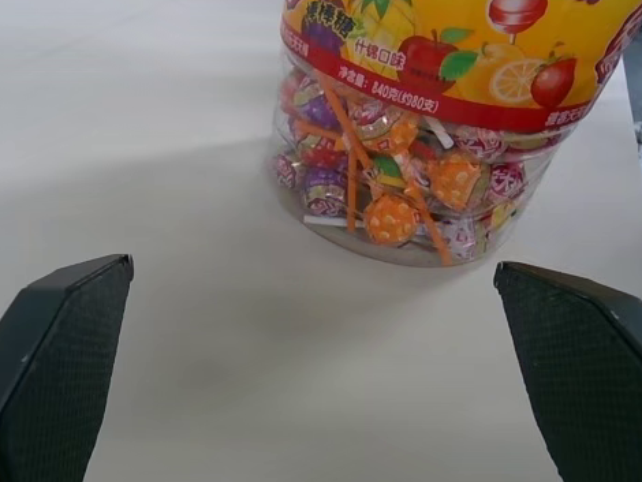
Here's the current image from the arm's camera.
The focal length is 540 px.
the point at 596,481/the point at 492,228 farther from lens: The point at 492,228
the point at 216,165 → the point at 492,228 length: 12.2 centimetres
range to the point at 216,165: 24.5 centimetres
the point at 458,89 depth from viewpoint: 16.9 centimetres
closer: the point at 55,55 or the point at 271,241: The point at 271,241
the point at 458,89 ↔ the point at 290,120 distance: 7.1 centimetres
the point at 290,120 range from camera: 21.4 centimetres
